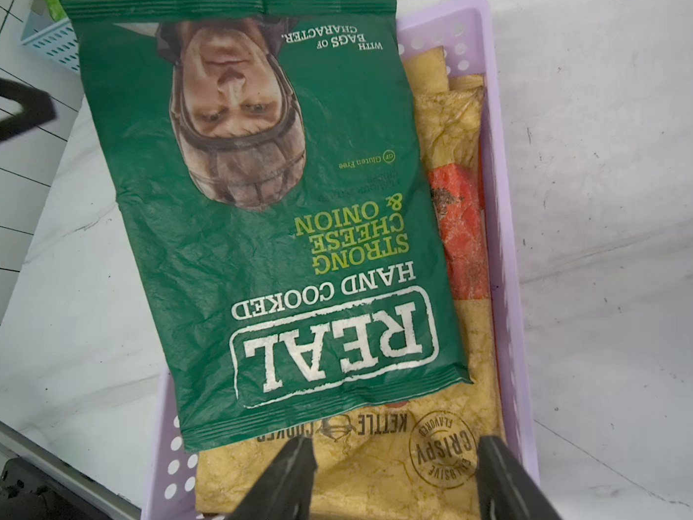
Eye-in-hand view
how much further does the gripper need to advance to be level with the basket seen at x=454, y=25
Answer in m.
Roughly 0.22 metres.

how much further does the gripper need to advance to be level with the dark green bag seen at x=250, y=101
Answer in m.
Roughly 0.16 metres.

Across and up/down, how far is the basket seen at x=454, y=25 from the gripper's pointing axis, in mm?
Go 40 millimetres right and 125 millimetres up.

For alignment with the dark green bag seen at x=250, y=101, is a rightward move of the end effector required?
no

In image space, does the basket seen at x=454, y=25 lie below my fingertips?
No.

